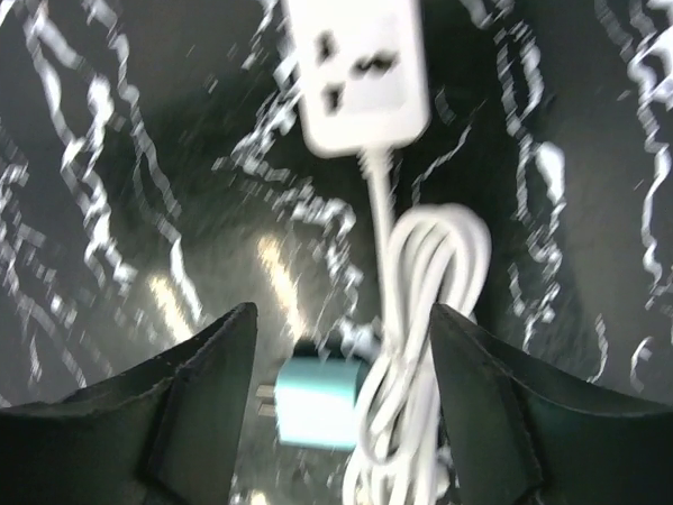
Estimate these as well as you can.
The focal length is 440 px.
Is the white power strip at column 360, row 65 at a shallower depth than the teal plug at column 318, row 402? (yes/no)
yes

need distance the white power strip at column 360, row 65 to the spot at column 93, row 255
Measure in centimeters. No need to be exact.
19

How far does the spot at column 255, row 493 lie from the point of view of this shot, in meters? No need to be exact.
0.29

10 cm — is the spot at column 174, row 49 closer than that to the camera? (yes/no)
no

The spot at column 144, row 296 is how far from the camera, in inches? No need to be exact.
10

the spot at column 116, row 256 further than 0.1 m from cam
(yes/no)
yes

